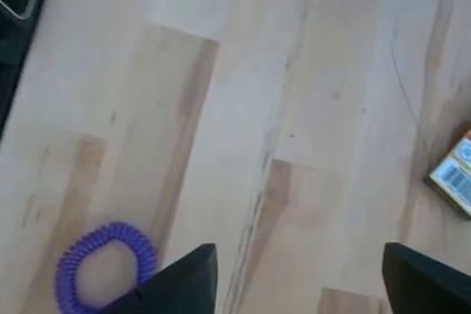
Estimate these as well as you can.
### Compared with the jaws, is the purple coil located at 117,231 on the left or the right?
left

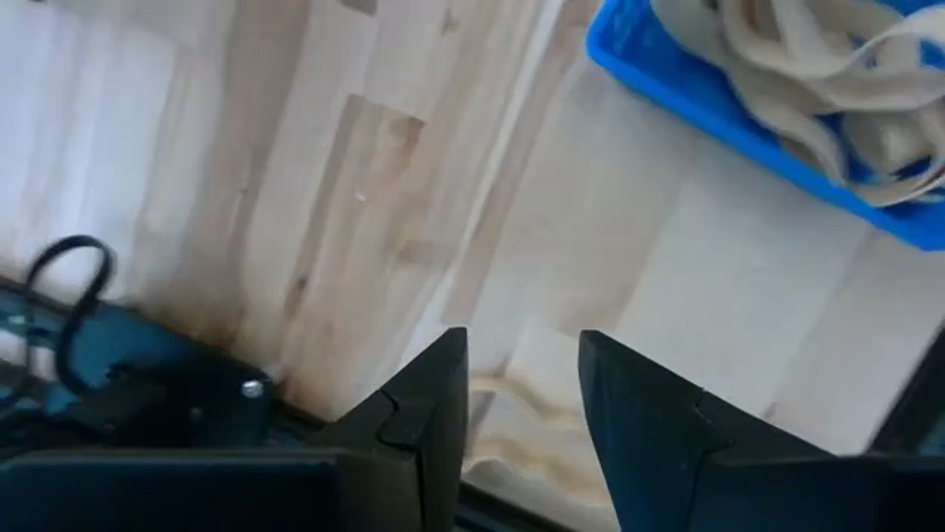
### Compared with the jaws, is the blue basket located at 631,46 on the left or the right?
right

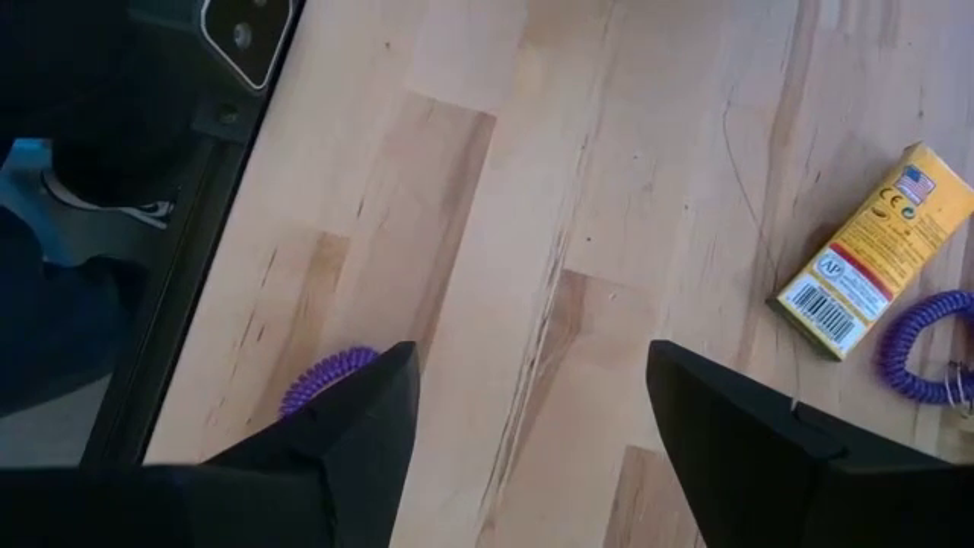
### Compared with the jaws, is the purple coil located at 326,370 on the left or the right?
left

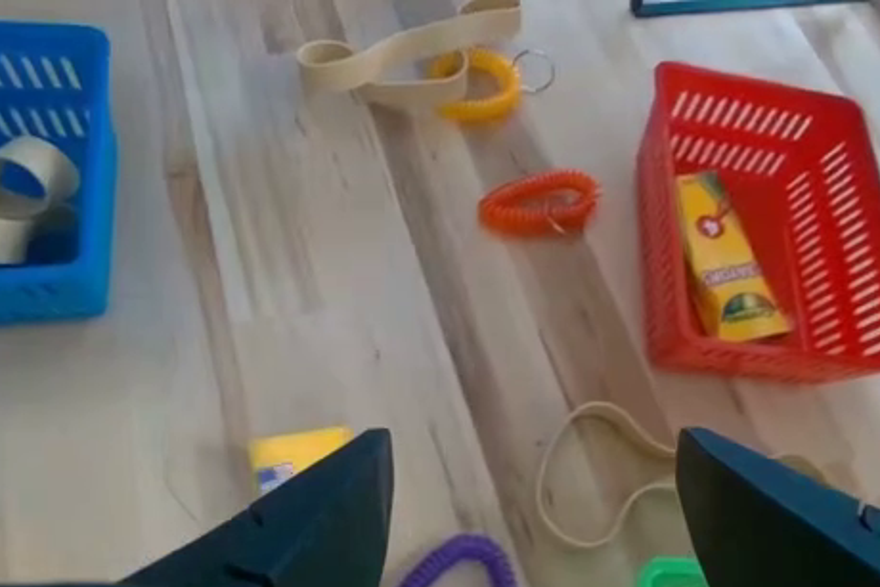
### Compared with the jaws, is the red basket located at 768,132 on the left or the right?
right

